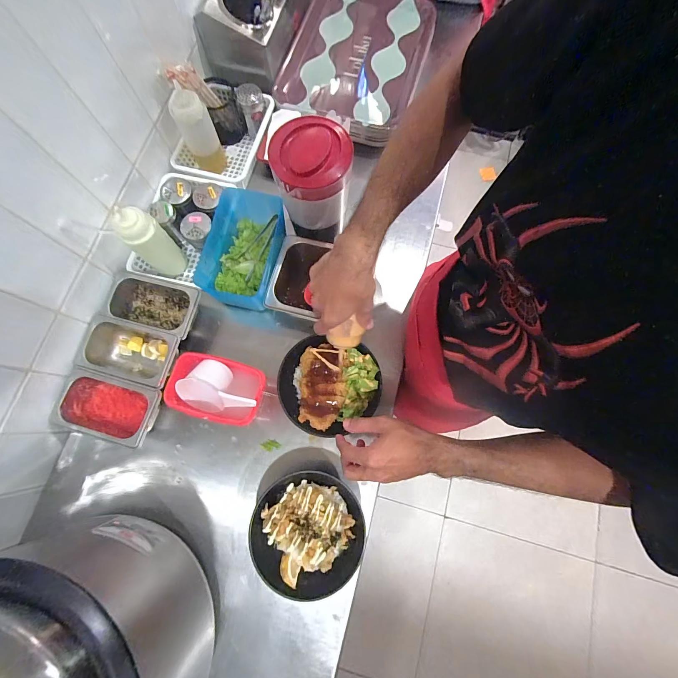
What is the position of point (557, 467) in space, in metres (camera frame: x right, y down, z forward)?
(0.262, 0.154, 0.379)

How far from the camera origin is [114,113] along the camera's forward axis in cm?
55.7

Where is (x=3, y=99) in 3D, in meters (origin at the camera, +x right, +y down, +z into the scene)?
(-0.432, -0.308, 0.408)

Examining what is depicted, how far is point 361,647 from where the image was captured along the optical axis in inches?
49.82

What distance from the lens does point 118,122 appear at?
22.37 inches

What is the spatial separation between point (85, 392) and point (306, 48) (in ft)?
3.15

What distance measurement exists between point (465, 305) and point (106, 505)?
68.8 centimetres

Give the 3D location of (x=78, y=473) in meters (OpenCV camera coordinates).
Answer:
(-0.492, 0.255, 0.597)

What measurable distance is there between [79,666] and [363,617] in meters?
1.34

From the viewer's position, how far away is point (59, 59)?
45.8cm

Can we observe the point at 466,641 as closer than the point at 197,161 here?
No

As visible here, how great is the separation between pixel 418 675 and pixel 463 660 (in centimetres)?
20.7

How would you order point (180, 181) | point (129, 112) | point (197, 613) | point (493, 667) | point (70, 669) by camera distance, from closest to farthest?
point (70, 669), point (197, 613), point (129, 112), point (180, 181), point (493, 667)

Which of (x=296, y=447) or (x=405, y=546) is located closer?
(x=296, y=447)

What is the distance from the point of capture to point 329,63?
81.9 centimetres

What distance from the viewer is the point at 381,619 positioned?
132.0 centimetres

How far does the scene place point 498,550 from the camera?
55.22 inches

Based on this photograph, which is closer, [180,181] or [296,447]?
[296,447]

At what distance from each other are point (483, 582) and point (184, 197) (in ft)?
6.00

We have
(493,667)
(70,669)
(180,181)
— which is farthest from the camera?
(493,667)

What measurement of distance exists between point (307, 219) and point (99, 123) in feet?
1.25

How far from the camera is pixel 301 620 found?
1.766ft

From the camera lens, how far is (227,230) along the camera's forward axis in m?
0.66
